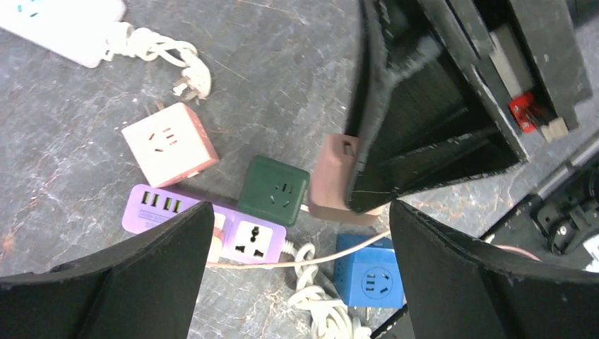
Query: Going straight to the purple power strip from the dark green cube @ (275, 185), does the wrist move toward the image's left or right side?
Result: left
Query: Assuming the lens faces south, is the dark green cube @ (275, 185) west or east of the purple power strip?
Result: west
